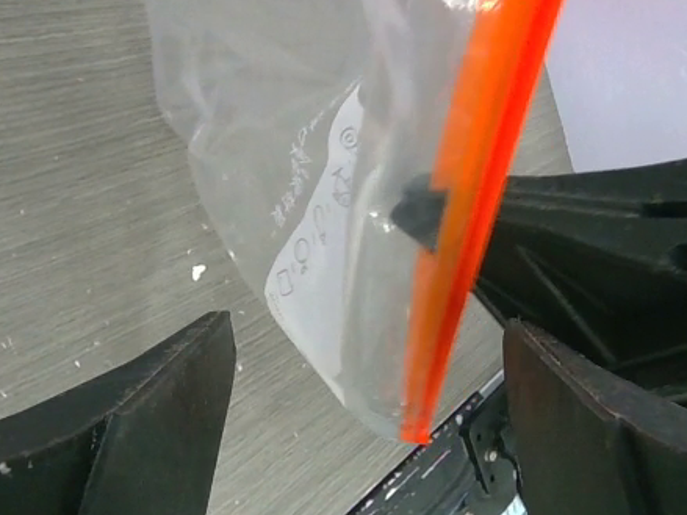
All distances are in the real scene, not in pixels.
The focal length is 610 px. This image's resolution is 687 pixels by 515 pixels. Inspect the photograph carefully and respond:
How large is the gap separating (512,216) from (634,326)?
0.05 meters

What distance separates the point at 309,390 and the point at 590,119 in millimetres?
527

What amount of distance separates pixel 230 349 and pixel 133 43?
0.873 ft

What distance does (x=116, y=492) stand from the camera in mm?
83

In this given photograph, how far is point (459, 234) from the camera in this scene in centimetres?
15.5

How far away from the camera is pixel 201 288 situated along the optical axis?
14.25 inches

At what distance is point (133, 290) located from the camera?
13.17 inches

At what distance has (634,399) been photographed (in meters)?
0.09

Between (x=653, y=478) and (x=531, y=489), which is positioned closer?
(x=653, y=478)

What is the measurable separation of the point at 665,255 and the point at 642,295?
0.02m

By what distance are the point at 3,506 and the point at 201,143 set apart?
31.9 centimetres

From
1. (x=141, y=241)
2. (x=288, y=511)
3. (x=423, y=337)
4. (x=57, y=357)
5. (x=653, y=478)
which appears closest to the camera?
(x=653, y=478)

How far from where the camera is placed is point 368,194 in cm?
17.2

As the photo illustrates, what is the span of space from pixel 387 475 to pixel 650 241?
13.35 inches

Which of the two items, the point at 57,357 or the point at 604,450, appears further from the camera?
the point at 57,357

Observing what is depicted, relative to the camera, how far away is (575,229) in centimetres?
16.3

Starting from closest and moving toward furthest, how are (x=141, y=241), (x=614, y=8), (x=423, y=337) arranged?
1. (x=423, y=337)
2. (x=141, y=241)
3. (x=614, y=8)

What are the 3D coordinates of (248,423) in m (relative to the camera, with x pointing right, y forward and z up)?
(-0.057, 0.372, -0.100)

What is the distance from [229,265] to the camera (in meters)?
0.38

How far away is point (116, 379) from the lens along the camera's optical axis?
0.10 m

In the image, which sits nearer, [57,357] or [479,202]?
[479,202]

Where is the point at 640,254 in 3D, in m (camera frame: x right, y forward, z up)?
(0.077, 0.154, 0.001)

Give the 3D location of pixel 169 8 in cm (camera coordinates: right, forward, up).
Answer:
(-9.9, 35.5, 14.2)
